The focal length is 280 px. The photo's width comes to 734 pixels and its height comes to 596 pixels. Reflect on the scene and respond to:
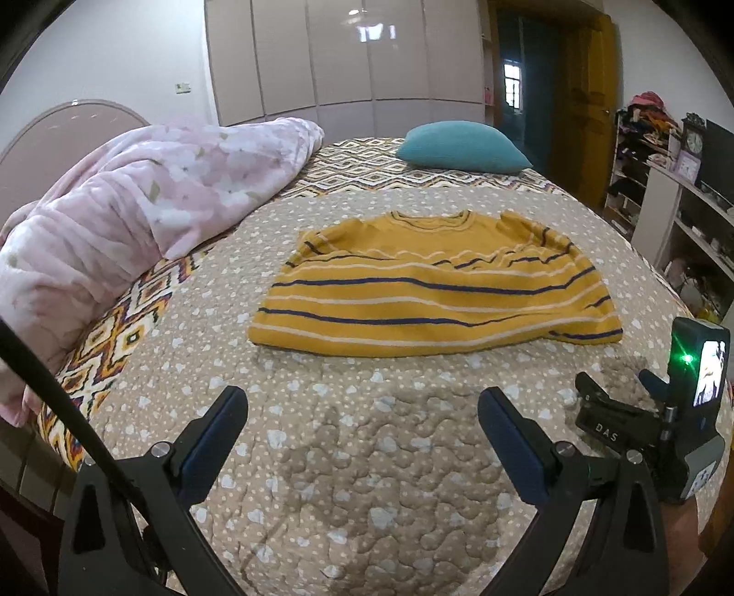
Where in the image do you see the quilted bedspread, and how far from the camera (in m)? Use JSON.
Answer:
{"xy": [367, 459], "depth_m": 0.189}

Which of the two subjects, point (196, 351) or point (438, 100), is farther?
point (438, 100)

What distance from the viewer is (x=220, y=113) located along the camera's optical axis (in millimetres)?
1718

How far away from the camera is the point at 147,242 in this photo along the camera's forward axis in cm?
46.1

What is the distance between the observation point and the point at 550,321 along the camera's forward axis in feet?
0.748

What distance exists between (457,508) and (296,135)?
1073 mm

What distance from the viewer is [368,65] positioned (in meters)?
1.492

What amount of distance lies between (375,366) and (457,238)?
24.7 cm

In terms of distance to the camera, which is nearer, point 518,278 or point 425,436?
point 425,436

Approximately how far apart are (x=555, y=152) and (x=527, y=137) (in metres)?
0.364

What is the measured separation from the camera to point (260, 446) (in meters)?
0.198

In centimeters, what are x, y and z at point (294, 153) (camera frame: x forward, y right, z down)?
(79.4, -22.0, -49.5)

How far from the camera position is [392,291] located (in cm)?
26.7

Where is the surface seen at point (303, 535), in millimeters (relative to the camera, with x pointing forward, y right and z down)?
(145, -41, 157)

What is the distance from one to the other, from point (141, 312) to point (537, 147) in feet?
11.961

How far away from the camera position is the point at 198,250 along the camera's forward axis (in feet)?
1.695

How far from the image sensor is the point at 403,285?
0.873 ft

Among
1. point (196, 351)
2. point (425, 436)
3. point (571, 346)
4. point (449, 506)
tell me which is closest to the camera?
point (449, 506)
